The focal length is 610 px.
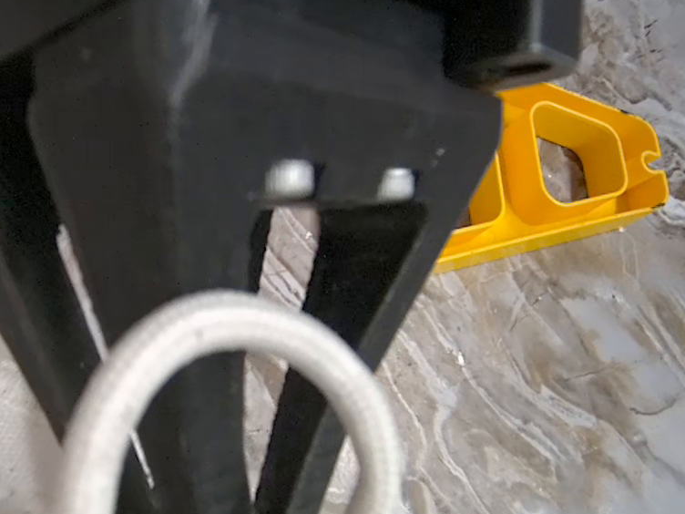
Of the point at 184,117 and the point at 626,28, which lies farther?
the point at 626,28

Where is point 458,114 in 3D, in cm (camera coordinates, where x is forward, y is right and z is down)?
(8.8, 1.3, -1.6)

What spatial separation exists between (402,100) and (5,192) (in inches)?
1.96

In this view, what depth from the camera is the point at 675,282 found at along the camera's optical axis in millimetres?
287

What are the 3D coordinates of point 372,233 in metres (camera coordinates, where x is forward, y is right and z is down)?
(0.095, 0.003, -0.003)

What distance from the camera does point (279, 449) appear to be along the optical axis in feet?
0.293

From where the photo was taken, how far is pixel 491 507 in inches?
8.51

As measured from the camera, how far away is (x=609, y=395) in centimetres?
25.4

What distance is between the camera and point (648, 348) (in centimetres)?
26.9

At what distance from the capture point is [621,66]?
1.045ft

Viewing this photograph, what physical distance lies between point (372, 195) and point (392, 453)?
3.0 centimetres

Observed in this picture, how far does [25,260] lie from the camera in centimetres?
7.5

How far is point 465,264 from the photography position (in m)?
0.242

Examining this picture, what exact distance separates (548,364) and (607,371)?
2.4 centimetres

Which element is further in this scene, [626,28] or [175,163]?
[626,28]

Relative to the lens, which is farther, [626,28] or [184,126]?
[626,28]

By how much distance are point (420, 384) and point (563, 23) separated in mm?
150

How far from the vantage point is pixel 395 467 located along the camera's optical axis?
8.2cm

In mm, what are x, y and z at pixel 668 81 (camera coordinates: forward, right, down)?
(328, 130, -67)

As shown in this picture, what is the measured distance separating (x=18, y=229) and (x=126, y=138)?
0.104ft
